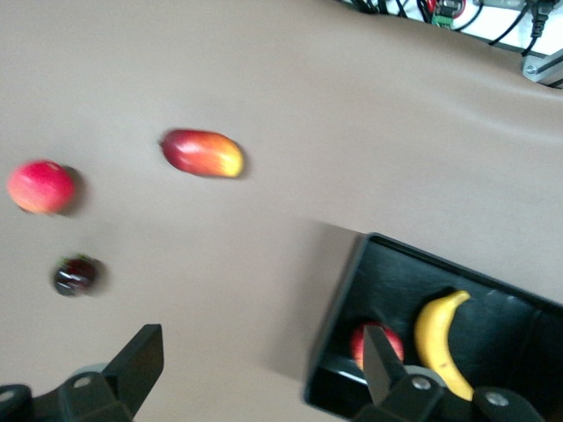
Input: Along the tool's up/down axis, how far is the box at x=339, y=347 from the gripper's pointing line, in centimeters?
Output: down by 18.0
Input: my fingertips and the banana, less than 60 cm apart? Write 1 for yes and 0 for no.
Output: 1
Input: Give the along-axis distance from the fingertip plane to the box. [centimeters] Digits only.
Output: 35.8
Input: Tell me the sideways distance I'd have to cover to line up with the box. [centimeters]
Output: right by 9.6
